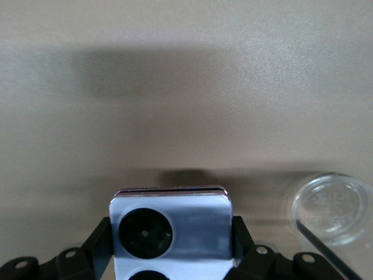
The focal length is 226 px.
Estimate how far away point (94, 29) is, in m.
0.149
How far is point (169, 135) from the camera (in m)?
0.169
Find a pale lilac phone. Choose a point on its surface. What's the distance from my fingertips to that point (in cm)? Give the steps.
Where the fingertips would meet: at (172, 222), depth ≈ 16.4 cm
Pale lilac phone: at (170, 230), depth ≈ 13.6 cm
Forward = object depth - fingertip depth = 13.6 - 16.4 = -2.8 cm
Right of the fingertips ≈ 0.0 cm
Down from the fingertips ≈ -0.5 cm
Straight-line distance = √(forward² + right² + down²) = √((-2.8)² + 0.0² + (-0.5)²) = 2.8 cm
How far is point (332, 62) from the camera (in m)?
0.148
